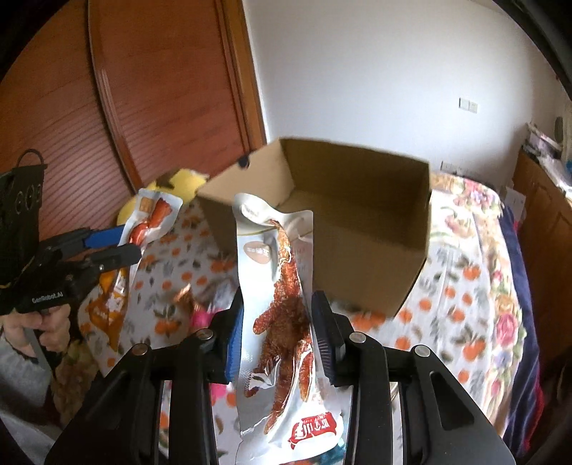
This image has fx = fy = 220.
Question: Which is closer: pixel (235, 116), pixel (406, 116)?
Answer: Pixel (235, 116)

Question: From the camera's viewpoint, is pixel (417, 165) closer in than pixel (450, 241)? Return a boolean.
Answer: True

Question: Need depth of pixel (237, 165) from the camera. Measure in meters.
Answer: 0.359 m

